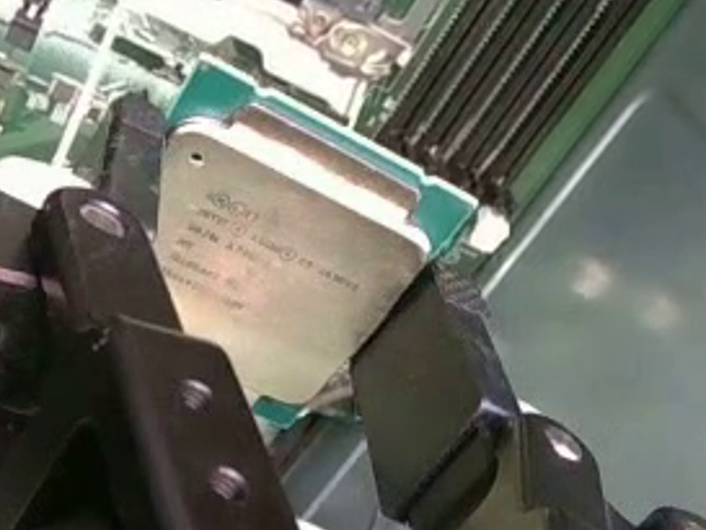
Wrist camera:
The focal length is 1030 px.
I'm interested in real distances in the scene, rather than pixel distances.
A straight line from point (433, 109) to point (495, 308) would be 58 millimetres long.
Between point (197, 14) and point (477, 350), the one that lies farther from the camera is point (197, 14).
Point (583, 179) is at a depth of 269 millimetres.
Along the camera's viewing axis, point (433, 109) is 261 millimetres out.
